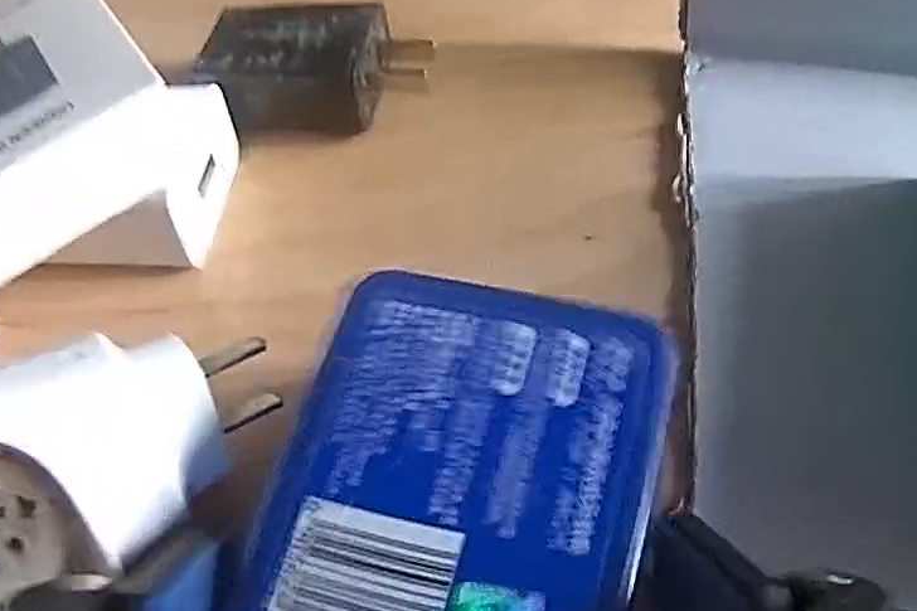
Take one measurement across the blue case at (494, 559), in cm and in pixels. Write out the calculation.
Actual span ≈ 5.4 cm
Opposite edges: (262, 513), (631, 587)
Apparent span = sqrt((631 - 262)^2 + (587 - 513)^2) = 376 px
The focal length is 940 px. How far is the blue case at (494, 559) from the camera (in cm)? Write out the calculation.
Depth = focal length * actual span / apparent span = 940 * 5.4 / 376 = 13.5 cm
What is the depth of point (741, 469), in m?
0.165
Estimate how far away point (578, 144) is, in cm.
22.1
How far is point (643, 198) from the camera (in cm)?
20.9
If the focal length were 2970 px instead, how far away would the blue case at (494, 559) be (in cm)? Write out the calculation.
Depth = focal length * actual span / apparent span = 2970 * 5.4 / 376 = 42.7 cm
